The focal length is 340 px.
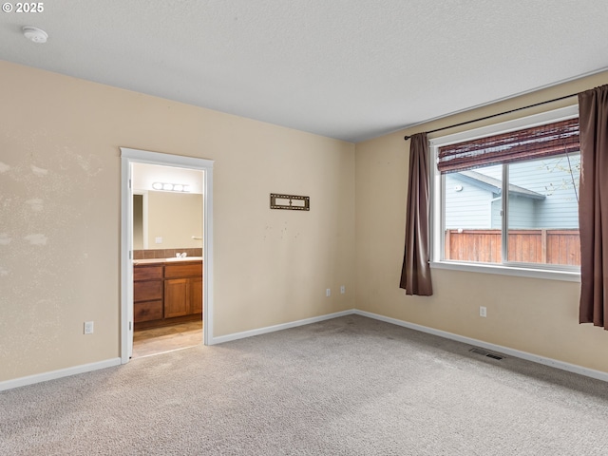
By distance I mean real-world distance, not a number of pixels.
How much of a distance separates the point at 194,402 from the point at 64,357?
1367 millimetres

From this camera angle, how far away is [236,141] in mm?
4004

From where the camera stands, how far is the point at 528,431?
2125 mm

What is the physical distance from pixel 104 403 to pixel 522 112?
4454 mm

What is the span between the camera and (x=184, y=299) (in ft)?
15.6

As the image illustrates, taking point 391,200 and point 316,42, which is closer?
point 316,42

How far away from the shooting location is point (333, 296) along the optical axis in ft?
16.4

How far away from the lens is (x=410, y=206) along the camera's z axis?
4.24 metres

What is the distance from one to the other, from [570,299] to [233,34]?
3578mm

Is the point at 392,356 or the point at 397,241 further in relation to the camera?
the point at 397,241

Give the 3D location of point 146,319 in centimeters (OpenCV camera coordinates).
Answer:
(-207, 121, 446)

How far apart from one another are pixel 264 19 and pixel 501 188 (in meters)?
2.94

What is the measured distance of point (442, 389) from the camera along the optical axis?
2.70m

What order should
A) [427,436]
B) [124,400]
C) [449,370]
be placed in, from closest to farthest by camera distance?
[427,436] < [124,400] < [449,370]

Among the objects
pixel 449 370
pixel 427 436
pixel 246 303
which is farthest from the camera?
pixel 246 303

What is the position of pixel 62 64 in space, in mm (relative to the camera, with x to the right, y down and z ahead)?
(-1961, -1329, 2746)

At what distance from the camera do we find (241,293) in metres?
4.06

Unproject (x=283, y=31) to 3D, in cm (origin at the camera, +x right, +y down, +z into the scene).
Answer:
(-14, -132, 228)

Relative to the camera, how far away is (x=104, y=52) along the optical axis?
101 inches

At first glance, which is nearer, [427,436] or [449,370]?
[427,436]

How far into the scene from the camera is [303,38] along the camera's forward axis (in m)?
2.36

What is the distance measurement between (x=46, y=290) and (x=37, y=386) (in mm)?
766

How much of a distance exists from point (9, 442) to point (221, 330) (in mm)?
2034
